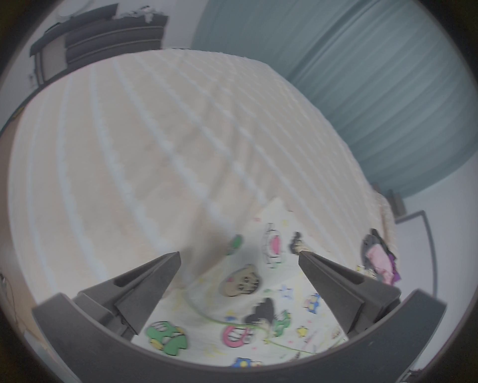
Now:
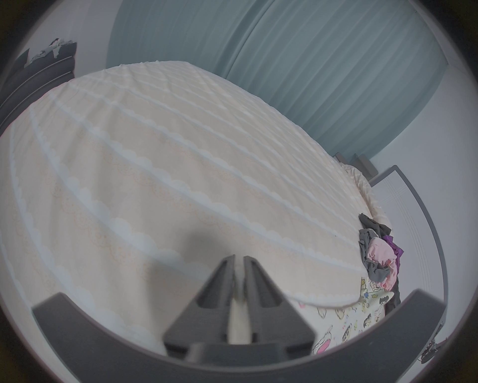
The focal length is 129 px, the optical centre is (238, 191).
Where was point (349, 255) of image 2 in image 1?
[352, 235]
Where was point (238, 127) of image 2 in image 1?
[298, 122]
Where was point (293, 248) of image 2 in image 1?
[313, 188]
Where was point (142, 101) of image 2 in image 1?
[246, 86]
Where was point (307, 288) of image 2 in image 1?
[316, 212]
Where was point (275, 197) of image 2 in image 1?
[310, 162]
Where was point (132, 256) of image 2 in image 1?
[247, 141]
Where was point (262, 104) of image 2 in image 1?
[319, 115]
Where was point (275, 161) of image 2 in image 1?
[315, 148]
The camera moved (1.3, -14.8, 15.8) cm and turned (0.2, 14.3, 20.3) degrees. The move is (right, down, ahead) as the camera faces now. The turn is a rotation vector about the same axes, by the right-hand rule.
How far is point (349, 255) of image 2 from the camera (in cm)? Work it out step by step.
In image 1: (352, 235)
Lens distortion: too large to triangulate
Depth by eye: about 25.4 cm
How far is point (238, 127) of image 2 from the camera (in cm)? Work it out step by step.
In image 1: (298, 122)
Lens distortion: too large to triangulate
Depth by eye: about 31.2 cm
